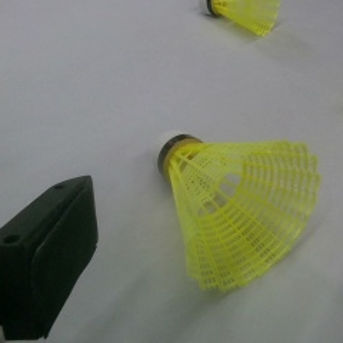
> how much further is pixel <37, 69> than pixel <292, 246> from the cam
Something like 4.1 inches.
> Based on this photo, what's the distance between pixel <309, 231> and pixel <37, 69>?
Best guess: 9.0 inches.
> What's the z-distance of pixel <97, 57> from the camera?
The camera is 10.5 inches from pixel <97, 57>.
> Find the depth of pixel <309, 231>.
Close to 6.0 inches.
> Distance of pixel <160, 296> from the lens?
Somewhere near 5.1 inches.
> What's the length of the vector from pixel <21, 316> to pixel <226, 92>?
Roughly 8.2 inches in a straight line.
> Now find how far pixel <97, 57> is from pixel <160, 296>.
Approximately 8.2 inches.
